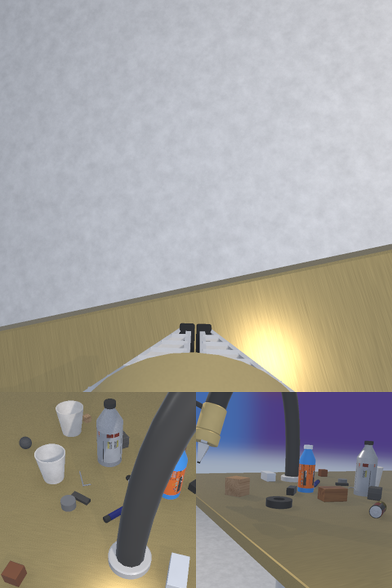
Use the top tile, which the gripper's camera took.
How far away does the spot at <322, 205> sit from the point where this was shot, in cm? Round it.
111
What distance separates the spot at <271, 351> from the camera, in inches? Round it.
9
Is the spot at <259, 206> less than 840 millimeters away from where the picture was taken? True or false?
false
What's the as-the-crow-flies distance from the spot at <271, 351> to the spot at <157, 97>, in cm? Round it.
128
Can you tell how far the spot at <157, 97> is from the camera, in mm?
1310
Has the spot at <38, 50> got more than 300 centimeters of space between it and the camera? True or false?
false
